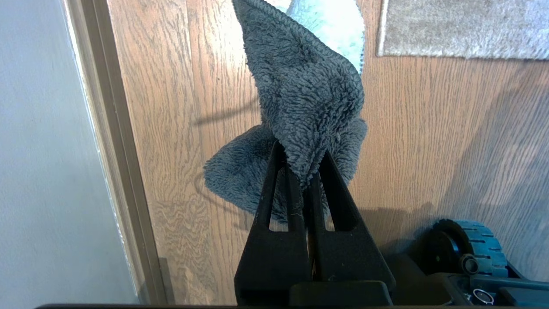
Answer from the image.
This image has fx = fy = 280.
Prompt: Which of point (499, 125) and point (22, 15) is at the greater distance from the camera?
Response: point (499, 125)

Prompt: Would point (188, 70) be farther from the viewpoint than point (476, 186)? Write 1 for yes and 0 for no.
Response: 0

Prompt: How far does point (122, 213) lie from the point of view of this shot?
Response: 0.480 metres

